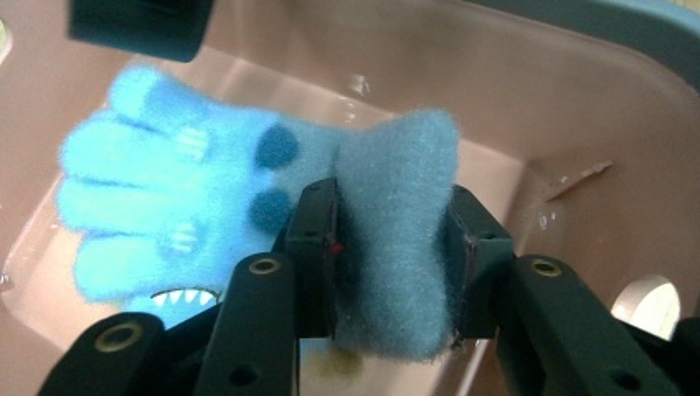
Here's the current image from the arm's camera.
[INFO] the fluffy blue glove at pixel 250,205/the spot at pixel 520,221 farther from lens: The spot at pixel 520,221.
[INFO] point-to-point distance the spot at pixel 365,296–the spot at pixel 482,251: 2.6 cm.
[INFO] camera depth of the pink bin at pixel 530,99: 12.5 cm.
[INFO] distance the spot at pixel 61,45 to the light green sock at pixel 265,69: Not in this picture.
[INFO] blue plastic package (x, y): Not in view.
